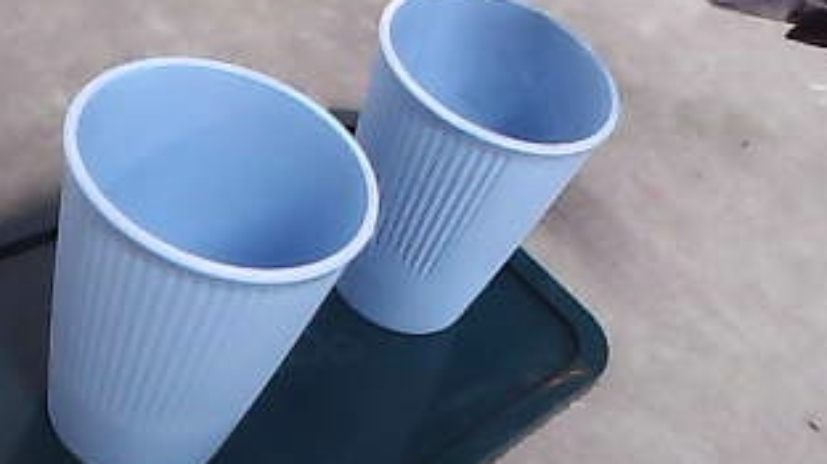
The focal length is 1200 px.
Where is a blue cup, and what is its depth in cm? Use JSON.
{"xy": [216, 194], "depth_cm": 37.3}
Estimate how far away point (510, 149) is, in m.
0.38
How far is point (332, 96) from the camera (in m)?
0.55
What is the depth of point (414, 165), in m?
0.39
